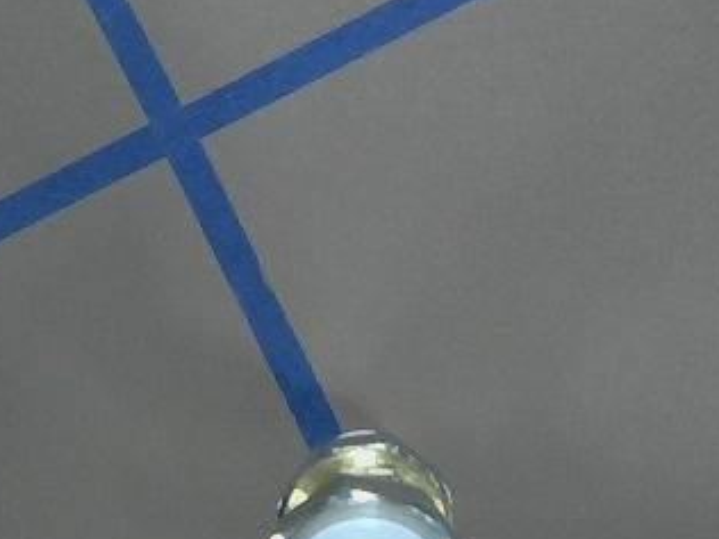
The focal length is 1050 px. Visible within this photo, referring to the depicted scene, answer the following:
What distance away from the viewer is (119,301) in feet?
0.917

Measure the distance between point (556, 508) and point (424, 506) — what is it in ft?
0.203

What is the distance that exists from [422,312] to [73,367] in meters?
0.094

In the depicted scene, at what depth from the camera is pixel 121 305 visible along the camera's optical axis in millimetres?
280

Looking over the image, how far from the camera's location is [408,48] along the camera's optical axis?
274 millimetres

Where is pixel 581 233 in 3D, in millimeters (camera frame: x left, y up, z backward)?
(-57, 10, -277)

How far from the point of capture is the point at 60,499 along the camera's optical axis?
0.930 ft

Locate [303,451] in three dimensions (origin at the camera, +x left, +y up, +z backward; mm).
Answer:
(15, -48, -282)

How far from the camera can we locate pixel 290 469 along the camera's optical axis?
0.282 metres

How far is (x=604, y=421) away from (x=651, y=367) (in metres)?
0.019

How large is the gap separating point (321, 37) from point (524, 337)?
95 millimetres

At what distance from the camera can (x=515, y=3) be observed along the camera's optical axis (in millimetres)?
273

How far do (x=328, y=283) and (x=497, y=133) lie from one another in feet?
0.194

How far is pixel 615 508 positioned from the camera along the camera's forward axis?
0.282 m

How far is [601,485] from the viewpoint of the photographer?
282mm

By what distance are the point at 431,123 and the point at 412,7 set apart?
31 millimetres

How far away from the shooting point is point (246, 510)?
0.929 ft

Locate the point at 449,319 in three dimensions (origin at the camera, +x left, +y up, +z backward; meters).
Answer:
(-0.023, -0.013, -0.279)
